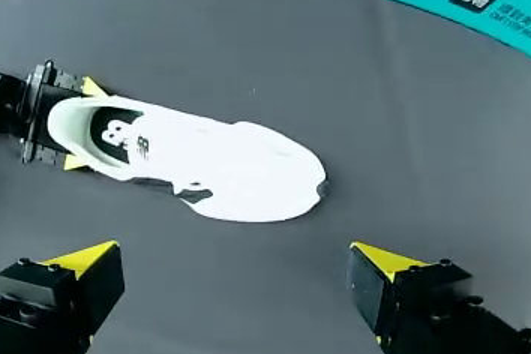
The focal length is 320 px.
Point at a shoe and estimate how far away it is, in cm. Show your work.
Position in the image: (237, 173)
Edges: (177, 197), (194, 116)
Size in pixels = √((194 - 177)² + (197 - 116)²) = 83 px
True size ≈ 8.4 cm
Distance = focal length · true size / size in pixels = 320 · 8.4 / 83 = 32.4 cm
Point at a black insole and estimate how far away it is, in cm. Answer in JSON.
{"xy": [104, 116], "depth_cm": 34.5}
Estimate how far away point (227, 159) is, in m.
0.309
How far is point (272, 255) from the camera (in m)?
0.356
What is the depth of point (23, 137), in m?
0.336
